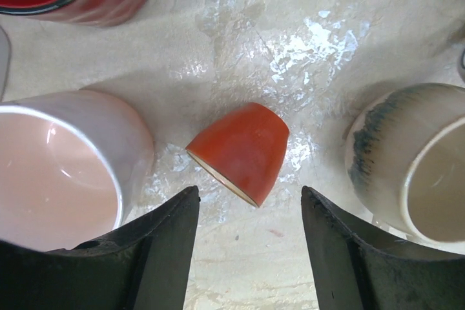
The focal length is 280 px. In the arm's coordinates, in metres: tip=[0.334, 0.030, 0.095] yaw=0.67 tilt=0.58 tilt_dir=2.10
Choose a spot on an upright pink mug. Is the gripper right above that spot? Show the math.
Upright pink mug: pixel (44, 175)
Going straight down, the gripper lands at: (245, 194)
Error right in the picture ≈ -0.142 m
Error up in the picture ≈ 0.001 m
Picture right, in the arm's axes = (cos(yaw), sin(yaw)) = (cos(0.67), sin(0.67)) = (0.784, 0.621)
Picture up, in the arm's axes = (-sin(yaw), cos(yaw)) = (-0.621, 0.784)
Move = error right × picture right + error up × picture up = -0.142 × (0.784, 0.621) + 0.001 × (-0.621, 0.784) = (-0.112, -0.087) m
New position = tip + move = (0.334, 0.030) + (-0.112, -0.087) = (0.222, -0.057) m
Length of the move = √((-0.112)² + (-0.087)²) = 0.142 m
Lined up (within 0.02 m)? 0.142 ≥ 0.02, so no
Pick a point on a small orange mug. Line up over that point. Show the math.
Small orange mug: pixel (241, 152)
Going straight down, the gripper lands at: (245, 194)
Error right in the picture ≈ -0.001 m
Error up in the picture ≈ 0.024 m
Picture right, in the arm's axes = (cos(yaw), sin(yaw)) = (cos(0.67), sin(0.67)) = (0.784, 0.621)
Picture up, in the arm's axes = (-sin(yaw), cos(yaw)) = (-0.621, 0.784)
Move = error right × picture right + error up × picture up = -0.001 × (0.784, 0.621) + 0.024 × (-0.621, 0.784) = (-0.016, 0.018) m
New position = tip + move = (0.334, 0.030) + (-0.016, 0.018) = (0.318, 0.048) m
Length of the move = √((-0.016)² + 0.018²) = 0.024 m
Lined up before the move (within 0.02 m)? 0.024 ≥ 0.02, so no
